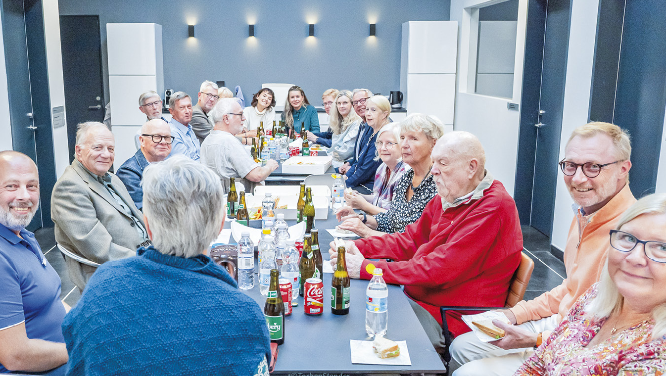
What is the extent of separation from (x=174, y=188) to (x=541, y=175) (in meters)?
5.05

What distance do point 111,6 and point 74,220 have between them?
741cm

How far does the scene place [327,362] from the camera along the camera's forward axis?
1601 mm

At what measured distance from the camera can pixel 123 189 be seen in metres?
3.10

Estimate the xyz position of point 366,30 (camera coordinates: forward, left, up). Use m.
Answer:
(9.12, -0.58, 2.72)

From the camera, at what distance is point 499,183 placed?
249 cm

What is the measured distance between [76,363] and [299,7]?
8497 mm

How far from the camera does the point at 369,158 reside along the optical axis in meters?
4.70

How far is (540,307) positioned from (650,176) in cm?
211

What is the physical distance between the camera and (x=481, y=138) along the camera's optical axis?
7.27 m

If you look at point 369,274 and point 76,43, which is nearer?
point 369,274

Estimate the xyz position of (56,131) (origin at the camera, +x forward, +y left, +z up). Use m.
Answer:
(5.83, 3.05, 0.62)

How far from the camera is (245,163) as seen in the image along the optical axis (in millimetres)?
4236

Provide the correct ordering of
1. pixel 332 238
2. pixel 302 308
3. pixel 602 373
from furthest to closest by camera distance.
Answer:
pixel 332 238
pixel 302 308
pixel 602 373

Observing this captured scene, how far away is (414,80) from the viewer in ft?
28.0

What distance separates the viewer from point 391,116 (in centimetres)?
854

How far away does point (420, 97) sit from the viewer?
860 centimetres

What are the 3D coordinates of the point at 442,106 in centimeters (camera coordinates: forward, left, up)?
(864, -179, 134)

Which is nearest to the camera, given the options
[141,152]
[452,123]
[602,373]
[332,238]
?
[602,373]

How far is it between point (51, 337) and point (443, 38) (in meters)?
7.63

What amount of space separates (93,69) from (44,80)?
3032 millimetres

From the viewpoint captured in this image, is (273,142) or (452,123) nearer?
(273,142)

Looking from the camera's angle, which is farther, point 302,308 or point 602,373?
point 302,308
